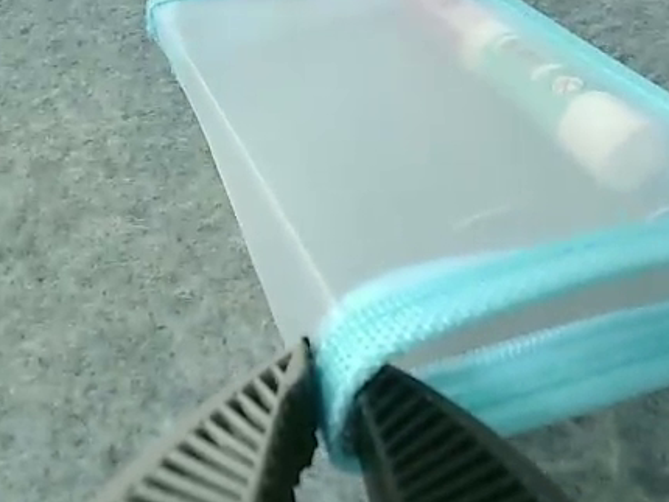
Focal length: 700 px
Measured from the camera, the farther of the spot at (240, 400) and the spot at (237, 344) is the spot at (237, 344).
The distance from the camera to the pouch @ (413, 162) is 202 mm.
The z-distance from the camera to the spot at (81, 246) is 232 mm.
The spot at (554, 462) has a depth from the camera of 169 mm.
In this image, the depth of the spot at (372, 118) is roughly 216 mm.
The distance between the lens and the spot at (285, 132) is 216 mm.
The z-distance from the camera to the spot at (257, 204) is 205 mm.
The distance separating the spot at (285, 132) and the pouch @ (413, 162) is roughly 41 mm.
